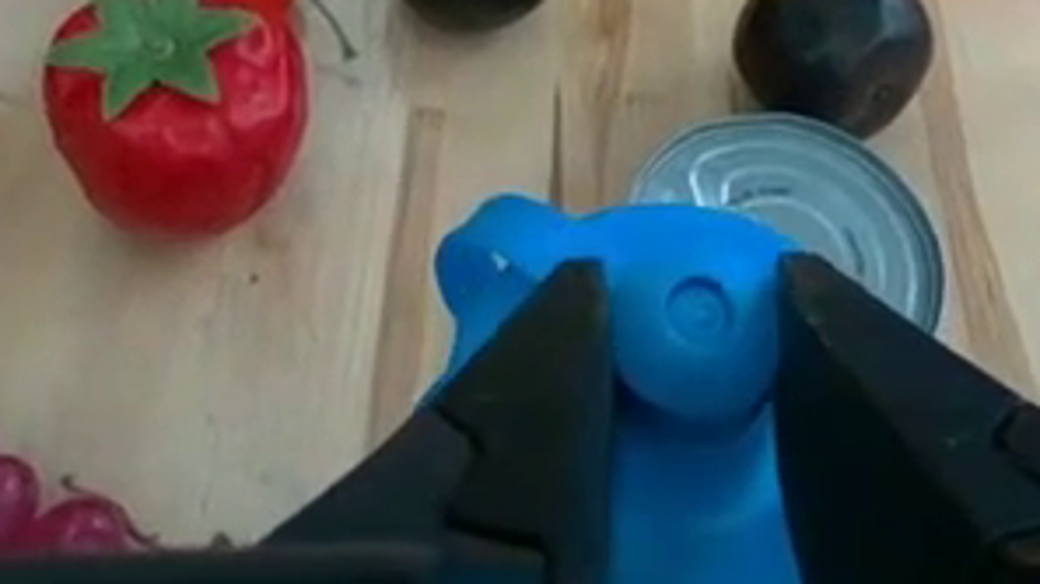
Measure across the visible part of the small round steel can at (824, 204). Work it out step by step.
Real size ≈ 7.8 cm
Edge pixels: (674, 138), (940, 255)
Size in pixels = √((940 - 674)² + (255 - 138)²) = 291 px
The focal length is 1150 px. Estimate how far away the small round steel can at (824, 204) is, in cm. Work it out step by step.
Depth = focal length · real size / size in pixels = 1150 · 7.8 / 291 = 30.8 cm
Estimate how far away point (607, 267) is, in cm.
10.9
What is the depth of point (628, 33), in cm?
37.1
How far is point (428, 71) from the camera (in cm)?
35.2
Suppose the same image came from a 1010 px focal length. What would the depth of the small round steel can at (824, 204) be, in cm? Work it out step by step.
Depth = focal length · real size / size in pixels = 1010 · 7.8 / 291 = 27.1 cm
